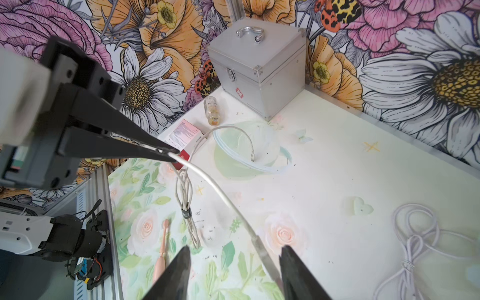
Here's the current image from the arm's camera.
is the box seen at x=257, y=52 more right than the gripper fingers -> Yes
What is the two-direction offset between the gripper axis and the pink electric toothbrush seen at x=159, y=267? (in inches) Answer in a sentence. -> Move the gripper 6.9 in to the left and 11.4 in down.
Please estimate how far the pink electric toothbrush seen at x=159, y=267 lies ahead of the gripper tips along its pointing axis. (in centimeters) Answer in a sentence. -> In the gripper's forward direction, the gap from the tips to the pink electric toothbrush seen at x=159, y=267 measures 17.2 cm.
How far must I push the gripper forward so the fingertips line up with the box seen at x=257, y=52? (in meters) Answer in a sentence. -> Projected onto the approach axis, the distance from the fingertips to the box seen at x=257, y=52 comes to 0.414 m.
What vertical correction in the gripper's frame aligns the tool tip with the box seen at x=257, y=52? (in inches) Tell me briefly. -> Shift 4.6 in up.
